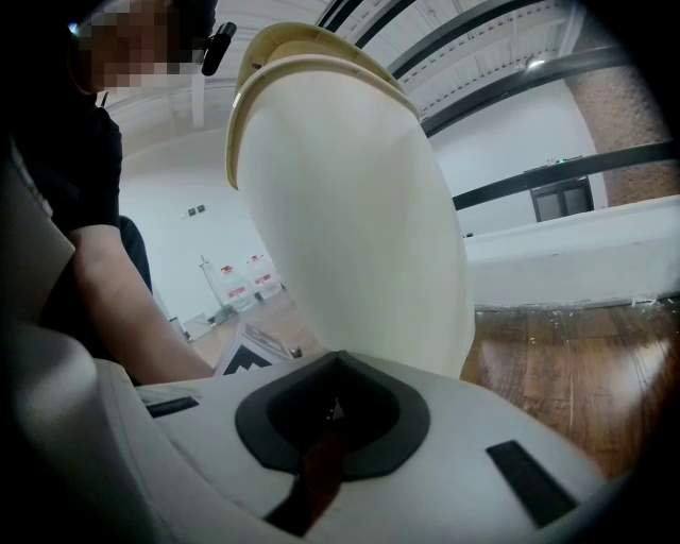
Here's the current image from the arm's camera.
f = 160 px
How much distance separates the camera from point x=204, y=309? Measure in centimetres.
It's 166.9 cm away.

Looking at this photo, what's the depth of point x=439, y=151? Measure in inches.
That's 137.1 in.

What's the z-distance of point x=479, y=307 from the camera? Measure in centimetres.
Its depth is about 33.0 cm.

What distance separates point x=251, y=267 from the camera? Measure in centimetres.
It's about 196.2 cm away.

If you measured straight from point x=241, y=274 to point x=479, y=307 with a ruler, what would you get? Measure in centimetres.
Approximately 227.7 cm.

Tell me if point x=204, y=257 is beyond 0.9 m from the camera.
Yes.

